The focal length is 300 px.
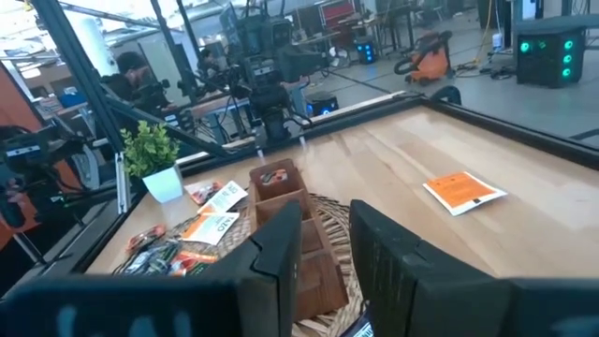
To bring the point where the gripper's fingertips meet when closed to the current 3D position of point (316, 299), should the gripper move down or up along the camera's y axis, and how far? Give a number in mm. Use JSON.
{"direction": "down", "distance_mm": 100}

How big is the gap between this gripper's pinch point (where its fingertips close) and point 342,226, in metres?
0.296

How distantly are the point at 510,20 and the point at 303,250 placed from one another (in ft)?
12.941

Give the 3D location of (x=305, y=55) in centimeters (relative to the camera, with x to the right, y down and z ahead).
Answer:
(1.1, -19.7, 53.4)

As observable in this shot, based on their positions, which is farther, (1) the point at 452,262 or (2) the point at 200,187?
(2) the point at 200,187

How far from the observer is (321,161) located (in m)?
0.611

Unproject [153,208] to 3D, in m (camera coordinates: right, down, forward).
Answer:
(-0.306, 0.083, 0.638)

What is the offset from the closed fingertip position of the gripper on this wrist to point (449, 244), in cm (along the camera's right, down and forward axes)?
(14.7, 6.2, 21.0)

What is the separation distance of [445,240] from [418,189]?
11.1 cm

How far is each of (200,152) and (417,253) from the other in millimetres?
822

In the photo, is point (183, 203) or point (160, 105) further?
point (160, 105)

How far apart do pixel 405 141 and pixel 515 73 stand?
334.8cm

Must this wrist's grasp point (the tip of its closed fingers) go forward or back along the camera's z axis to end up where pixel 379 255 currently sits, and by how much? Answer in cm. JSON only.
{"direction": "back", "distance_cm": 3.0}

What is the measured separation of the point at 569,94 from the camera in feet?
8.176

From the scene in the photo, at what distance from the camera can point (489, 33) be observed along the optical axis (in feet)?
11.507

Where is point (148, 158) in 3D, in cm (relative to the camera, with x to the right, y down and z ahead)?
(-30.0, -2.0, 60.4)

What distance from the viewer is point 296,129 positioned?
0.765 metres

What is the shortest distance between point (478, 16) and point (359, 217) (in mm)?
4487

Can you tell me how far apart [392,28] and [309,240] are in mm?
4008

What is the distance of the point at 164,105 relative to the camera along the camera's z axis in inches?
84.27

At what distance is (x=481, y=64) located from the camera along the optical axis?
11.259ft

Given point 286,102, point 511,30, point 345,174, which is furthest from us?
point 511,30

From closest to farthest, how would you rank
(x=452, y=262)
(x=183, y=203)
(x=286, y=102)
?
(x=452, y=262) < (x=183, y=203) < (x=286, y=102)

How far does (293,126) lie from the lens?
0.772m

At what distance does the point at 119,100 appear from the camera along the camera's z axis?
26.24 inches

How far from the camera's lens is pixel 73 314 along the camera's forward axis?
0.035 metres

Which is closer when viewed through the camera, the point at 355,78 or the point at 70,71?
the point at 70,71
